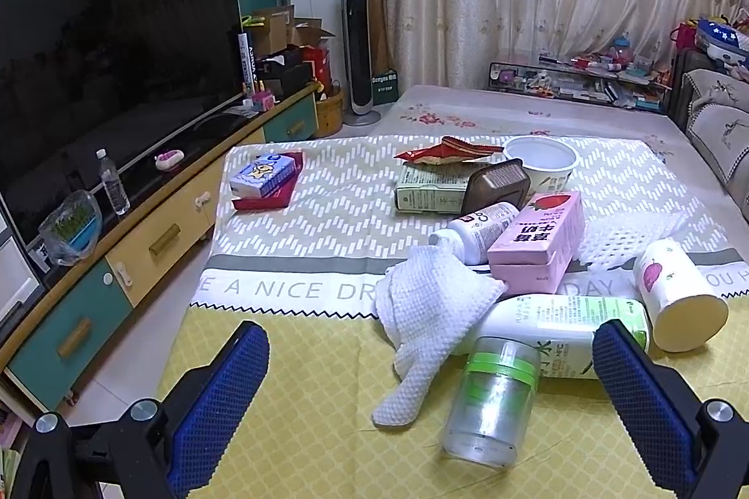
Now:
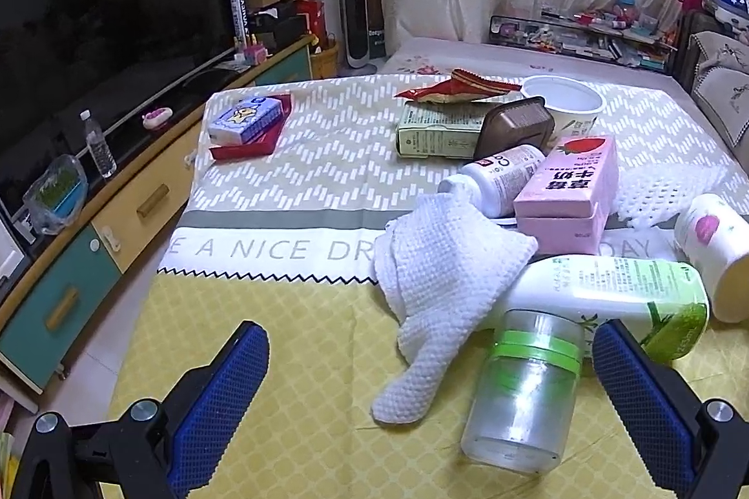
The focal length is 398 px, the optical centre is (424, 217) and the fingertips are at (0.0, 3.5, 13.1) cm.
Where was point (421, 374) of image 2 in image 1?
[411, 386]
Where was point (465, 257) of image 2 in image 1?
[446, 297]
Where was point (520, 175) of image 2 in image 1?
[497, 229]
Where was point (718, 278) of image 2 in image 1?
[656, 316]
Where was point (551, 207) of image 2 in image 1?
[515, 256]
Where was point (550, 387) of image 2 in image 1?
[512, 397]
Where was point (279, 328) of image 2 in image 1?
[298, 353]
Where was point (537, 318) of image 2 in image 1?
[502, 343]
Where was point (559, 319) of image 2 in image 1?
[519, 344]
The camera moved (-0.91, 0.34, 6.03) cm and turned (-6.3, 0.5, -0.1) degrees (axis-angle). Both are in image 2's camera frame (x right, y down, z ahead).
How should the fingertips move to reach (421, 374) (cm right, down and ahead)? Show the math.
Match in image 1: (411, 386)
Lens distortion: too large to triangulate
Estimated depth: about 18.3 cm
Right of the camera: about -0.1 cm
Down from the camera: about 7.6 cm
Offset = (right, down, depth) - fingertips = (-0.1, 7.6, 18.3) - (0.0, 3.5, 13.1) = (-0.1, 4.1, 5.2) cm
Would closing now pinch that exact spot? no
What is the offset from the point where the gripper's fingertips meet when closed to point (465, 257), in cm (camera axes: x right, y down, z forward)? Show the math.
Match in image 1: (446, 297)
Lens distortion: small
Corrected for the turn = (446, 297) rotated by (6.3, -0.5, 0.1) degrees = (442, 252)
Disparity in x = 442 - 465 = -23 px
Pixels from centre = 442 - 424 = 18 px
Depth = (focal length * move right - pixels from centre * move ahead) / disparity = (398 * (-0.91) - 18 * 6.03) / (-23) = (-362.18 - 108.54) / (-23) = -470.72 / (-23) = 20.5 cm
Right of the camera = (x - centre x) * depth / focal length = (465 - 424) * 20.5 / 398 = 2.1 cm
Down from the camera = (y - centre y) * depth / focal length = (257 - 217) * 20.5 / 398 = 2.1 cm
Offset = (right, down, depth) - fingertips = (2.1, 2.1, 20.5) - (0.0, 3.5, 13.1) = (2.1, -1.4, 7.4) cm
Would closing now pinch that exact spot? no
